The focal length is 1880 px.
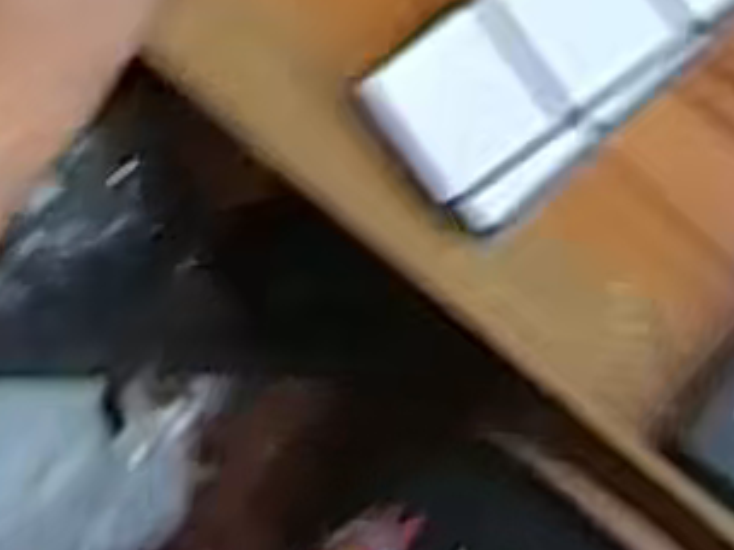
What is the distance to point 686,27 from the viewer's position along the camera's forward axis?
0.417 meters

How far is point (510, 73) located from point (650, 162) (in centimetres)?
5.6

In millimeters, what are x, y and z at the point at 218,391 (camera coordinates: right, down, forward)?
(-109, 86, 1392)

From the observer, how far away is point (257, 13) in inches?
18.60

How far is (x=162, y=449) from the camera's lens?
4.496 feet

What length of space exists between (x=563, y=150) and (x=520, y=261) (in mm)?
47

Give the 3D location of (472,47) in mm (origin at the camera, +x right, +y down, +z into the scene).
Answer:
(24, -52, 425)

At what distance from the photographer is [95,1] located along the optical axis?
0.411 meters

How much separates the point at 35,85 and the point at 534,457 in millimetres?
187

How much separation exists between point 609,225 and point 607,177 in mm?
12

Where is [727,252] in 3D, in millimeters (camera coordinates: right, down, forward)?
(87, -6, 452)

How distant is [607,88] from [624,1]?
0.78 inches

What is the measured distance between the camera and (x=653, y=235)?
0.459m

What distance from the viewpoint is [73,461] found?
4.438 feet

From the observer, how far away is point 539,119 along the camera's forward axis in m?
0.421

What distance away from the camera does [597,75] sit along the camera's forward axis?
420mm

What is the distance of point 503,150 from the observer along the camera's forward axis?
423mm
